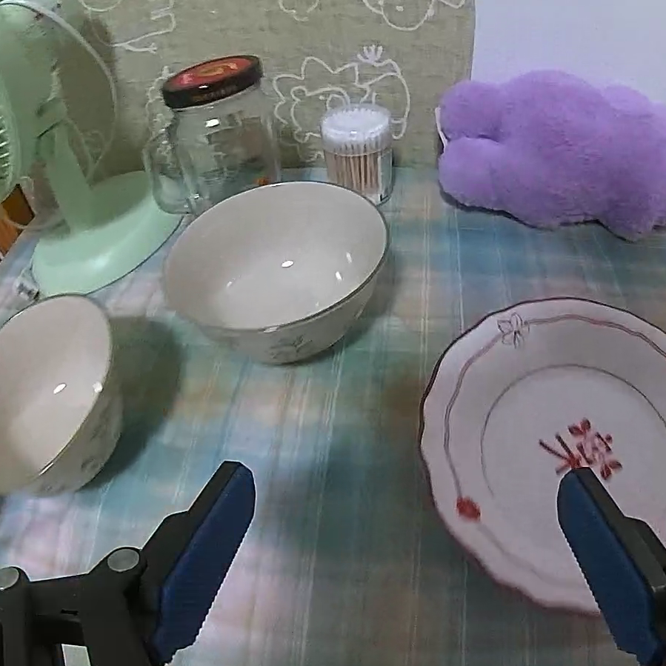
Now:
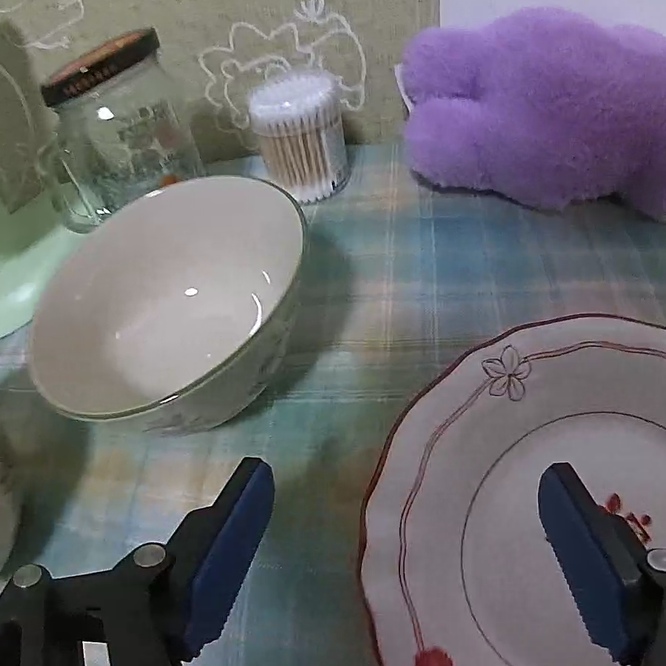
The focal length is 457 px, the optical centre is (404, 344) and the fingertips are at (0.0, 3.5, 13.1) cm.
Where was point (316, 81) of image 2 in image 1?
[375, 115]
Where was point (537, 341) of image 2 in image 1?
[534, 312]
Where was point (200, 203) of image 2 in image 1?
[297, 200]
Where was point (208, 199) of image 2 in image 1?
[304, 198]
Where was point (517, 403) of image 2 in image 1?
[520, 351]
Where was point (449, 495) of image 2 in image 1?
[474, 406]
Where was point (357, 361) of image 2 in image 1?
[404, 324]
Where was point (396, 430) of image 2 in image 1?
[441, 360]
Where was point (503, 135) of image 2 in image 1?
[514, 169]
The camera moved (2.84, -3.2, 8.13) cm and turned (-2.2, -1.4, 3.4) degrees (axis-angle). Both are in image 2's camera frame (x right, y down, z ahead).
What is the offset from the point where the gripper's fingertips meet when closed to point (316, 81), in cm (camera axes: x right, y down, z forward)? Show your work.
Match in image 1: (375, 115)
Lens distortion: too large to triangulate
Depth ≈ 24.3 cm
Right of the camera ≈ -5.4 cm
Down from the camera ≈ -16.2 cm
Offset = (right, down, depth) - fingertips = (-5.4, -16.2, 24.3) - (0.0, 3.5, 13.1) = (-5.4, -19.7, 11.2) cm
Would the fingertips close on that exact spot? no
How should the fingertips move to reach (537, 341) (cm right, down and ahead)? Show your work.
Match in image 1: (534, 312)
Lens distortion: small
Without the rotation = (534, 312) rotated by (2.2, 1.4, -3.4) degrees = (544, 286)
Shift in y = 286 - 341 = -55 px
Pixels from centre = 286 - 344 = -58 px
Depth = (focal length * move down - pixels from centre * move ahead) / shift = (457 * (-3.2) - (-58) * 8.13) / (-55) = (-1462.4 - (-471.54)) / (-55) = -990.86 / (-55) = 18.0 cm
Right of the camera ≈ 5.4 cm
Down from the camera ≈ -0.1 cm
Offset = (right, down, depth) - fingertips = (5.4, -0.1, 18.0) - (0.0, 3.5, 13.1) = (5.4, -3.6, 4.9) cm
Would the fingertips close on that exact spot? no
